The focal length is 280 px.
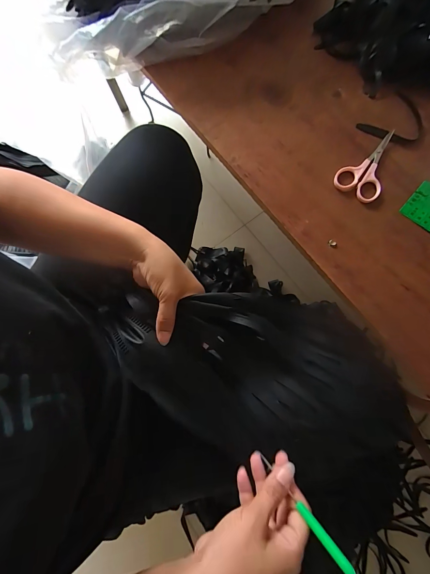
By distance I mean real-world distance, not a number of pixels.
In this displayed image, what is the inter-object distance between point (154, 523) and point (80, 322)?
351mm

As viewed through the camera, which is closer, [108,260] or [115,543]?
[108,260]

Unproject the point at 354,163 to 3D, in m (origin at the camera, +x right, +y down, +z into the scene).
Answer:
(0.194, -0.171, 0.388)

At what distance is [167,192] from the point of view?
0.542 metres

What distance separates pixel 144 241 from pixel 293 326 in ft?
0.728

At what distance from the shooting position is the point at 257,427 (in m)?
0.336

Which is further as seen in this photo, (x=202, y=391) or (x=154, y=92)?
(x=154, y=92)

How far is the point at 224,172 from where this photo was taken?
932 mm

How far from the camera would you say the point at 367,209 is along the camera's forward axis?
0.376 meters

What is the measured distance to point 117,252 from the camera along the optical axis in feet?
1.089

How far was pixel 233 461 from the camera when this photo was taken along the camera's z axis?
33.3 cm

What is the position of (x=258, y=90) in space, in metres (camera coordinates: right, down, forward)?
(0.068, -0.303, 0.430)

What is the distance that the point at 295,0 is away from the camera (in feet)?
1.523

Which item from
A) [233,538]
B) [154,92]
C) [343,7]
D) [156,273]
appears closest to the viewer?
[233,538]

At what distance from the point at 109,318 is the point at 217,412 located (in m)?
0.190

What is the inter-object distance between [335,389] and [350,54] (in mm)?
504

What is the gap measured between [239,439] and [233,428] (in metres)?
0.014

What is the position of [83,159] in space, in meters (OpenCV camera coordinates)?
(-0.293, -0.284, 0.619)

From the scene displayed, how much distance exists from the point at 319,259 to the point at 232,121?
0.819 ft

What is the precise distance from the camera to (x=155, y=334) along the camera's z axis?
13.58 inches

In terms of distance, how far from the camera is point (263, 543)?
240mm

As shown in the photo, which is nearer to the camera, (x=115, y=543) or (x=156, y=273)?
(x=156, y=273)

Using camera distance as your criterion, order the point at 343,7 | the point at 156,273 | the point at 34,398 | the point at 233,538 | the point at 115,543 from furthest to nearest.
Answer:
the point at 343,7
the point at 115,543
the point at 156,273
the point at 233,538
the point at 34,398
